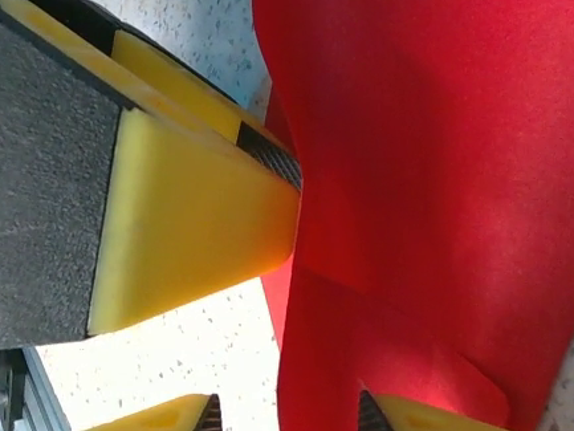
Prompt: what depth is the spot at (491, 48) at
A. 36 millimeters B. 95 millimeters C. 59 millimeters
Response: B. 95 millimeters

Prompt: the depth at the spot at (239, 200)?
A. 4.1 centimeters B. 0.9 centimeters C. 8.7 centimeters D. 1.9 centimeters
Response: C. 8.7 centimeters

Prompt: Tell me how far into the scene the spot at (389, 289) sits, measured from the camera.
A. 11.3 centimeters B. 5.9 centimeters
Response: A. 11.3 centimeters

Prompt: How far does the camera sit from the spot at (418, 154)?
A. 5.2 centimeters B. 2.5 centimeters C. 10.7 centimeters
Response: C. 10.7 centimeters

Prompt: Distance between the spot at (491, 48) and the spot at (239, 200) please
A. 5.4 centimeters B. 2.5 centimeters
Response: A. 5.4 centimeters

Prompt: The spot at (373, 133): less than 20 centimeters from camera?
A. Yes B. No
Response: A. Yes

